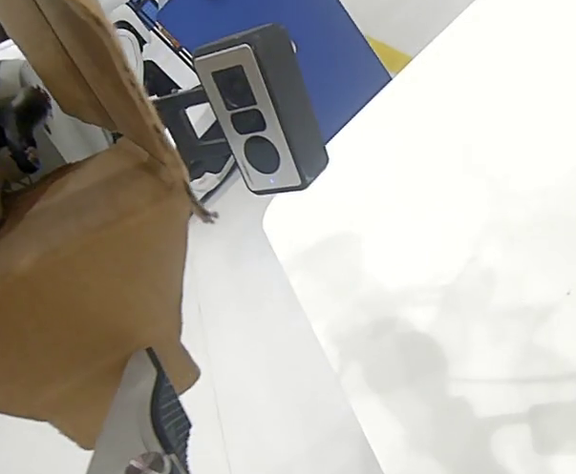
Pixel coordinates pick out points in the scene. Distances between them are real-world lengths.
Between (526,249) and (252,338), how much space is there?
4.558 ft

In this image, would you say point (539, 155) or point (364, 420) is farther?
point (539, 155)

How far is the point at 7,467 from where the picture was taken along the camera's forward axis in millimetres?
2556

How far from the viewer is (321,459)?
115.8 centimetres

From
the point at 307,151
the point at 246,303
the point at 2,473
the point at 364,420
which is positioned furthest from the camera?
the point at 2,473

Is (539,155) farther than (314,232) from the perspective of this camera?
No

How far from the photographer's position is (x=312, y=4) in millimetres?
1395

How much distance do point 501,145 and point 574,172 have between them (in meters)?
0.09

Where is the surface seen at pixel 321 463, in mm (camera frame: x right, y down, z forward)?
(92, 603, 1150)

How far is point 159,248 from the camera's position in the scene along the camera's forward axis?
116 mm

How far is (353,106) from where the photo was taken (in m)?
1.60

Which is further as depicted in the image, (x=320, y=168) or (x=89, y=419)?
(x=320, y=168)

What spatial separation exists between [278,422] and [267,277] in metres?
0.63

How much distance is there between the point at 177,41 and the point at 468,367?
50.09 inches

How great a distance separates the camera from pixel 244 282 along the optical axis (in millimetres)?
1911

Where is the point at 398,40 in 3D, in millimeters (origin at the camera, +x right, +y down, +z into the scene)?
(536, -907, 2245)

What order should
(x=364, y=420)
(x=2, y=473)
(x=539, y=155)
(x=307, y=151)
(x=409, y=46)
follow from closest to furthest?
(x=307, y=151)
(x=364, y=420)
(x=539, y=155)
(x=409, y=46)
(x=2, y=473)

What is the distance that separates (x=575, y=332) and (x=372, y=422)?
170mm

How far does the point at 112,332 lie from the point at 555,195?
36.5 cm

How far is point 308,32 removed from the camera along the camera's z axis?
1434 mm

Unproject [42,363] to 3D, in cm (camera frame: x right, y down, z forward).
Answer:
(-5.9, 3.1, 11.7)

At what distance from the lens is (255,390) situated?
4.871ft

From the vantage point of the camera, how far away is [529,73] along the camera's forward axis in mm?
474
